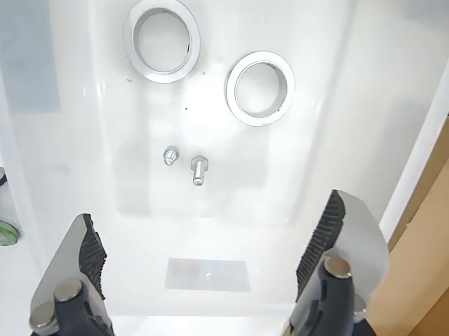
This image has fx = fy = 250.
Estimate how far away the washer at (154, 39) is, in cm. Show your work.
Real size ≈ 4.8 cm
Edge pixels: (123, 39), (200, 39)
Size in the image = 200 - 123 = 77 px
Distance from the camera = focal length × real size / size in the image = 250 × 4.8 / 77 = 15.6 cm
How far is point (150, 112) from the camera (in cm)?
18.6
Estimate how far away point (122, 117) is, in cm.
18.7
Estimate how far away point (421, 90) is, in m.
0.188
